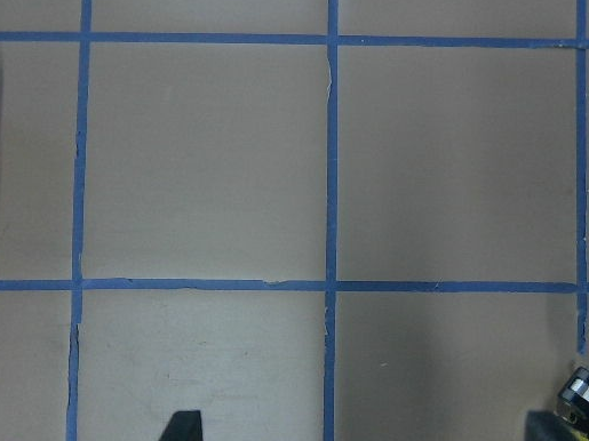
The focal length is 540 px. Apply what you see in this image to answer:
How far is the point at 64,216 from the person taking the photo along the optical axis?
1.673ft

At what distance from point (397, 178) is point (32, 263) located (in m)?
0.349

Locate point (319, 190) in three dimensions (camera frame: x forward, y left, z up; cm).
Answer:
(50.2, -2.4, 2.8)

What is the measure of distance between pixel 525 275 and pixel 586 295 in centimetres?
6.1

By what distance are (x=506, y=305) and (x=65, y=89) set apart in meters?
0.458

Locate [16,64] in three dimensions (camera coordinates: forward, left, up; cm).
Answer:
(51.1, 25.6, 14.4)

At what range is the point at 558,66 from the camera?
49.3 cm

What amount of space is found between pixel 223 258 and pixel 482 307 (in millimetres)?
248

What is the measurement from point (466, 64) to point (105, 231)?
0.370m

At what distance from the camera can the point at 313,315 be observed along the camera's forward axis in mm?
501

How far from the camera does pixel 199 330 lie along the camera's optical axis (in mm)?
505

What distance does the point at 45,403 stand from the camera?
1.673 feet

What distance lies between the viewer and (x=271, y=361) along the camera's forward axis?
1.647ft

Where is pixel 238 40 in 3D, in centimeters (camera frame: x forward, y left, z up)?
(50.4, 5.2, 16.7)

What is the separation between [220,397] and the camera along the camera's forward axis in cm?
50.3

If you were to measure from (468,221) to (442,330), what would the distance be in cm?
10.7

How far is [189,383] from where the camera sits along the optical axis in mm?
505

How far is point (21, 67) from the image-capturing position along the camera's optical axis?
1.677 feet
